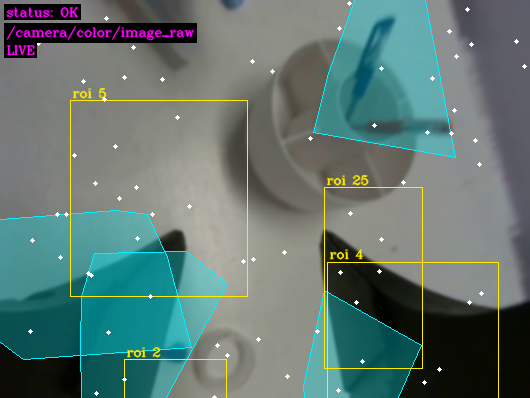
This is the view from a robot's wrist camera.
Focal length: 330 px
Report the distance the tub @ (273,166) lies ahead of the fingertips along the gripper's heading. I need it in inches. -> approximately 4.6 inches
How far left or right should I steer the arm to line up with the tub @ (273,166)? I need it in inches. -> 0.5 inches to the right
